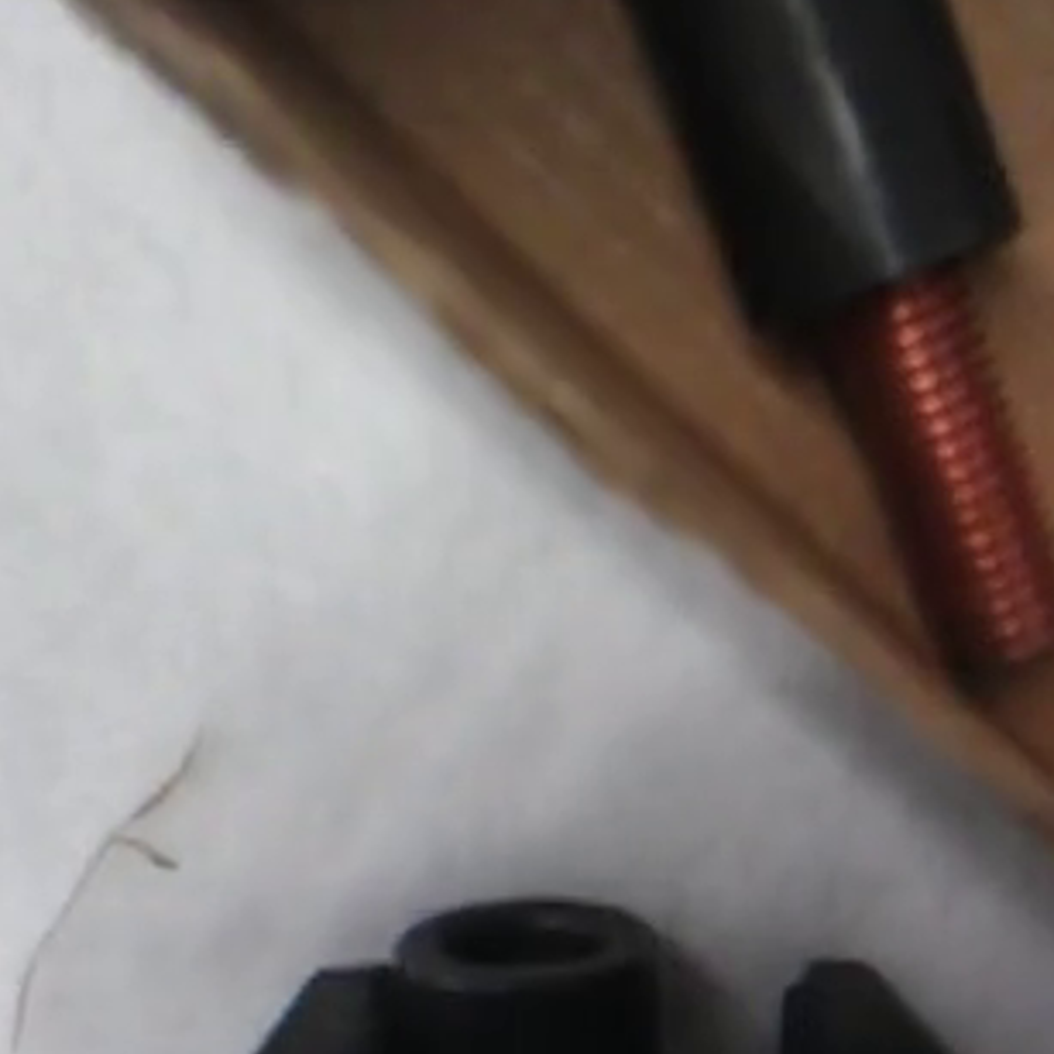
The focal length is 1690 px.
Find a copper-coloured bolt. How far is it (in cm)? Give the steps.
Location: (908, 365)
Endpoints: (885, 292), (1011, 666)
Span in the image = √((1011 − 885)² + (666 − 292)²) = 395 px
Actual span ≈ 2.6 cm
Distance from the camera = focal length × actual span / span in the image = 1690 × 2.6 / 395 = 11.1 cm
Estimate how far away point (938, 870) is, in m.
0.126
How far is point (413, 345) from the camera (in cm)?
12.2
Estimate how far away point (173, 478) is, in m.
0.124
